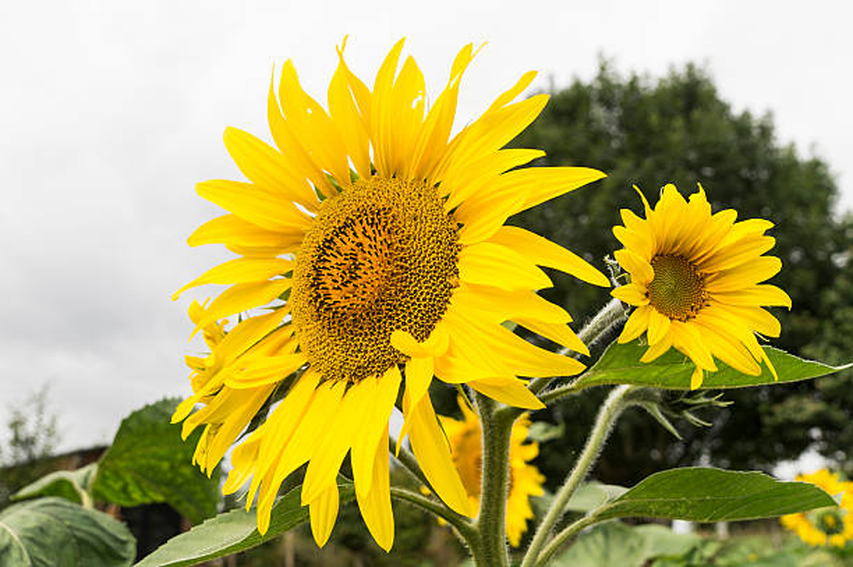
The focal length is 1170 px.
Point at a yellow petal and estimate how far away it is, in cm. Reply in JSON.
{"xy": [383, 110], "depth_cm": 49.5}
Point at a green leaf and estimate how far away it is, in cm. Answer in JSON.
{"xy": [682, 369], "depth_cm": 49.0}
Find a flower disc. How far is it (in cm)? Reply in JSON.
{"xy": [372, 275], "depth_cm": 50.0}
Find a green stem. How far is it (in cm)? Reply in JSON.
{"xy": [590, 333], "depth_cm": 50.5}
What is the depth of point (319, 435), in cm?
47.5
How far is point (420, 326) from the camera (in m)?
0.478
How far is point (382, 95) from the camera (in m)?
0.494
